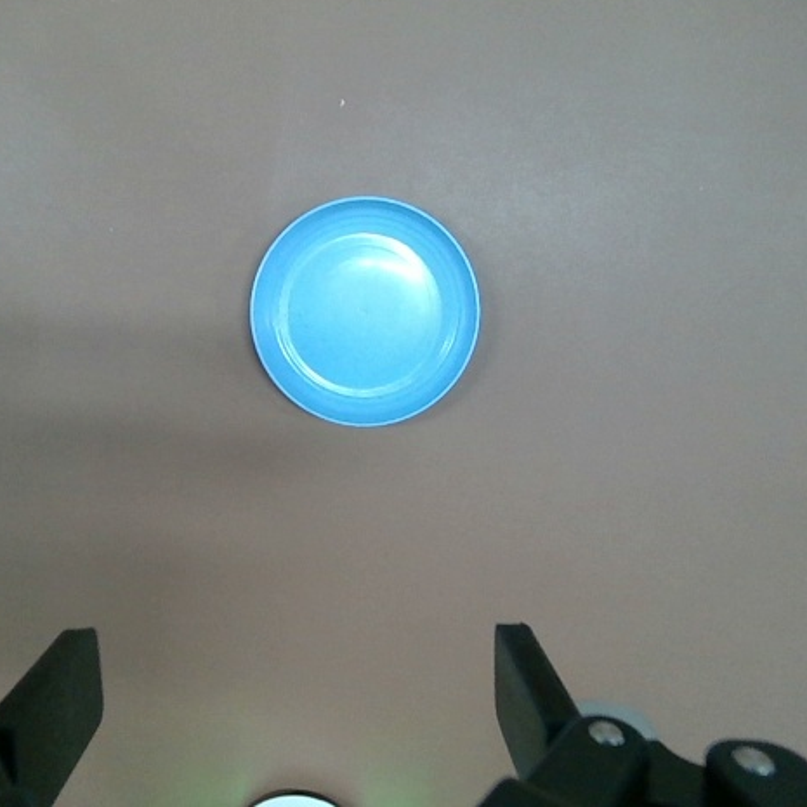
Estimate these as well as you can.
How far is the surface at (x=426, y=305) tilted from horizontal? 1°
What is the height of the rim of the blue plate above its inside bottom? 1.4 cm
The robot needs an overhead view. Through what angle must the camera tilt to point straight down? 13°
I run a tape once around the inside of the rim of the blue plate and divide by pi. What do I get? 18.3 cm
